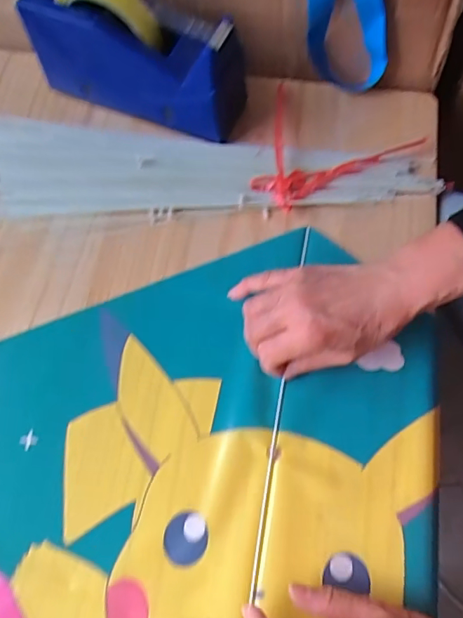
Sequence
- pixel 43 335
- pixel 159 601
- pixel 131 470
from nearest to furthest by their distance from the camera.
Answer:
pixel 159 601
pixel 131 470
pixel 43 335

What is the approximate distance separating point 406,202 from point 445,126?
0.198 m

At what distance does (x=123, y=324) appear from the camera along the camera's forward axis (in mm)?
417

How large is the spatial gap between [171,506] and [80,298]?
240 mm

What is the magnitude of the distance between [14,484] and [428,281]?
1.133ft

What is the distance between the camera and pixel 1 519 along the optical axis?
0.367m

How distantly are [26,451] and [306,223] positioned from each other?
0.312 metres

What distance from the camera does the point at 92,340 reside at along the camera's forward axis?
41.1 cm

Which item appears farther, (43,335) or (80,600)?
(43,335)

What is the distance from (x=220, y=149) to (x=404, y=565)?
1.304 feet

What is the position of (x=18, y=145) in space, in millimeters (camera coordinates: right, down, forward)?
(-216, -166, 499)

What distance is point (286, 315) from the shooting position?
1.133 feet

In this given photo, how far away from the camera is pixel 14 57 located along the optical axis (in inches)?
22.33

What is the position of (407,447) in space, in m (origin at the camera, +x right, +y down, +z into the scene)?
(0.137, 0.108, 0.368)

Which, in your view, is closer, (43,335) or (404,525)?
(404,525)

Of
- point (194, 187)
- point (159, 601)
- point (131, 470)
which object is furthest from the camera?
point (194, 187)

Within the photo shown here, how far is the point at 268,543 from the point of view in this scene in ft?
1.152

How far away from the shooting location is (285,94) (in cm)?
51.5

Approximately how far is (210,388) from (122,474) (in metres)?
0.095

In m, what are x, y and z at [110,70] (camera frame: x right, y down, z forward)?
(-0.116, -0.229, 0.474)

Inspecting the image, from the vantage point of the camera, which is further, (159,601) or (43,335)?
(43,335)

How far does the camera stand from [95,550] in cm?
35.4

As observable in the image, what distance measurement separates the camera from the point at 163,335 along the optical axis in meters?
0.415
